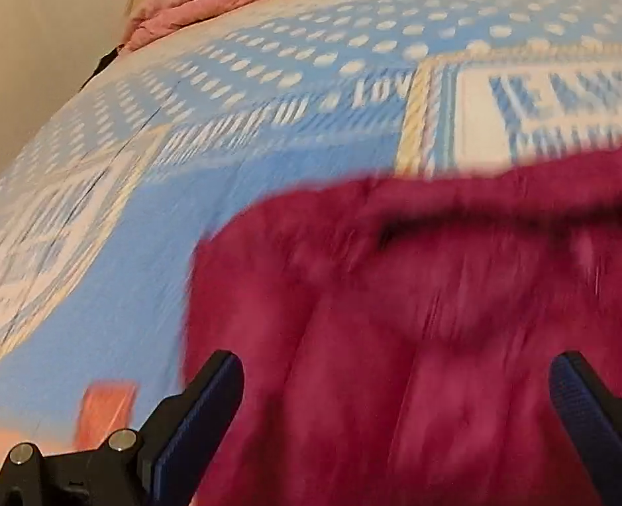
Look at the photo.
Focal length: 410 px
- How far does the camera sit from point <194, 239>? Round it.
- 29cm
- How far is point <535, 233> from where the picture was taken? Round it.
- 18cm
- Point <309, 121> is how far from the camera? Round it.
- 36cm
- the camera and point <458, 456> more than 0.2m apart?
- no
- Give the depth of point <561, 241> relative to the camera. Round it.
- 17cm
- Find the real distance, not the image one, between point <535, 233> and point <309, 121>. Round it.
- 24cm
